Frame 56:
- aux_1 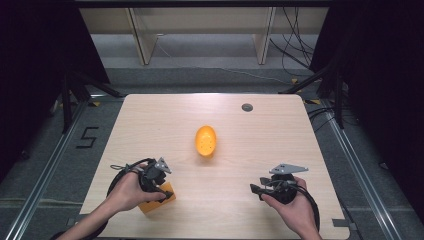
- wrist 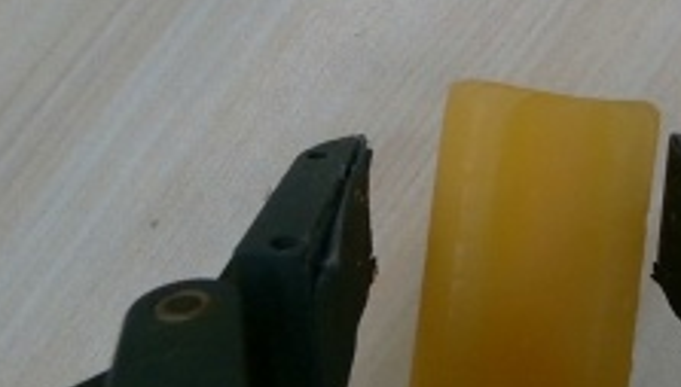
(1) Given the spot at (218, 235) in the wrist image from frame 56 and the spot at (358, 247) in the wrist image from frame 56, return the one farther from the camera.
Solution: spot at (218, 235) in the wrist image from frame 56
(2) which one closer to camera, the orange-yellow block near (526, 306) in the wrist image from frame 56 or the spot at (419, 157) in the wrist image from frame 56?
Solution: orange-yellow block near (526, 306) in the wrist image from frame 56
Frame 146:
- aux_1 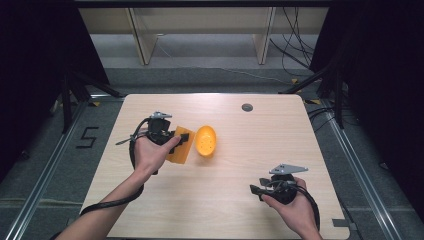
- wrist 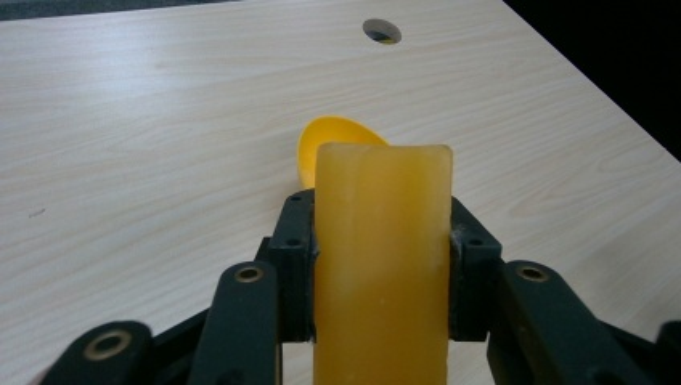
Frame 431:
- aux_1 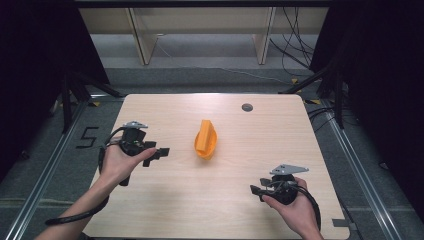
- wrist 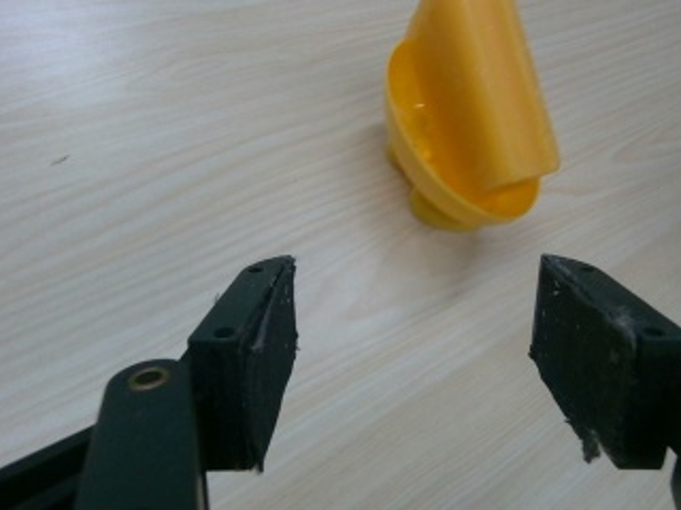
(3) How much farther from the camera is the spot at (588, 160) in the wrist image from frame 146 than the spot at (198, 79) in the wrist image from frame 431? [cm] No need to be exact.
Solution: 8
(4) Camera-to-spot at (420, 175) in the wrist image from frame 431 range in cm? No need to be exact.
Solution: 24
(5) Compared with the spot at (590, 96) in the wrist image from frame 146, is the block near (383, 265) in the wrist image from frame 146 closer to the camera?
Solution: yes
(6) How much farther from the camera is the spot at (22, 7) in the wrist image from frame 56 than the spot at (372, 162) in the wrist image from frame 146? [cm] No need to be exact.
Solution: 10
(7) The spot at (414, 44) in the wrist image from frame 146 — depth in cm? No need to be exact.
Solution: 41
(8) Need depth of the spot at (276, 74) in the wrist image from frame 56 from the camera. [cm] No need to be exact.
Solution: 16
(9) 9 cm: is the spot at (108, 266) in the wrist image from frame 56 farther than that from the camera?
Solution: yes
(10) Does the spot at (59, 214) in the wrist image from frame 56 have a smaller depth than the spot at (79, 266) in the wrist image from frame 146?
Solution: yes
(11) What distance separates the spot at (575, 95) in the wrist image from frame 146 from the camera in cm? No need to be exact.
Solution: 43
